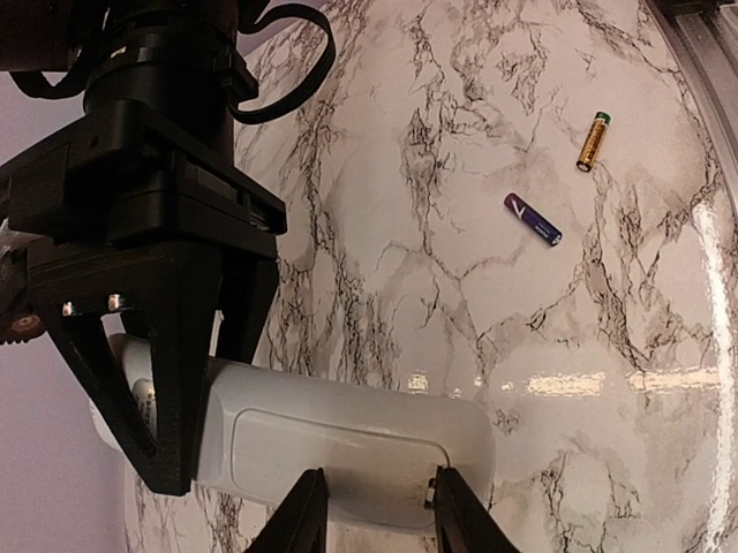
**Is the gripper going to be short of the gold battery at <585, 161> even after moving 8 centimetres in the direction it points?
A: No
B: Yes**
B

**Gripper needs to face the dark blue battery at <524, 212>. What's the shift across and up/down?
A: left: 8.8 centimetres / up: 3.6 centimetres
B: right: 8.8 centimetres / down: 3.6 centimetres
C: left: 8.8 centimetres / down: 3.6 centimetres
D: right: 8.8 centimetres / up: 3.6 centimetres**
D

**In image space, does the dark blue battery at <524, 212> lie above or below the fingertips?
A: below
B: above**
B

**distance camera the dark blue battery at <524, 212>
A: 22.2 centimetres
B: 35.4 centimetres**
A

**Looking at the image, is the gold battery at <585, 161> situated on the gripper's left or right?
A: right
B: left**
A

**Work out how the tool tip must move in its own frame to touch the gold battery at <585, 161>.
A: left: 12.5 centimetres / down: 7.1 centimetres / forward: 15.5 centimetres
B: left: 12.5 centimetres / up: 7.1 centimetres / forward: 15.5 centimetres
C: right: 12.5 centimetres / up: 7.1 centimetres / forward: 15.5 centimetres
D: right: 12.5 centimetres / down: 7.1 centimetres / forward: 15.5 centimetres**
C

